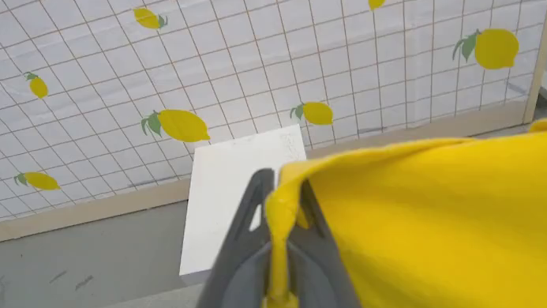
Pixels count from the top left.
The spot at (334, 289) further away than the spot at (467, 122)? Answer yes or no.
No.
does the spot at (84, 55) exceed 50 cm in distance from the camera
Answer yes or no.
Yes.
Check whether the distance from the camera to the spot at (537, 33) is below 90 cm. Answer yes or no.
Yes.
Tell me the distance between the spot at (43, 307) and the spot at (538, 74). Use cm.
Close to 109 cm.
How far is the spot at (84, 55) located from the spot at (334, 289)? Use cm.
Best guess: 67 cm.
Range to the spot at (109, 164)? Use cm.
About 79 cm from the camera.
Determine whether the spot at (43, 307) is positioned at a distance of less than 160 cm from the camera. Answer yes or no.
Yes.
